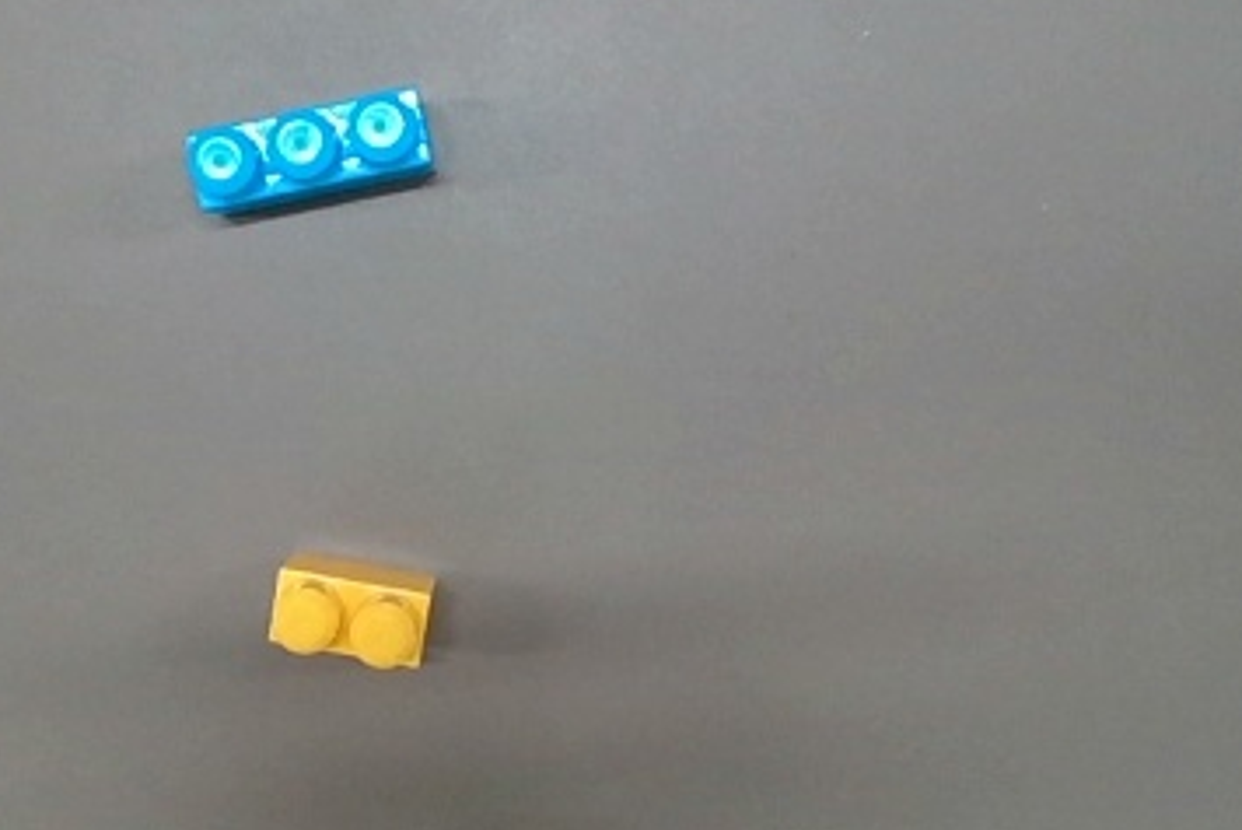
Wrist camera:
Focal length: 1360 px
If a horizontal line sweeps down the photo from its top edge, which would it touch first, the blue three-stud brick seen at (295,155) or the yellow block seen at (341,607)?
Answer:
the blue three-stud brick
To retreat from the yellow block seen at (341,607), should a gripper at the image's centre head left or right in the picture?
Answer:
right
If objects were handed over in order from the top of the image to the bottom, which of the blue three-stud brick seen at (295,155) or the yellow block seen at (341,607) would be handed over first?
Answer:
the blue three-stud brick
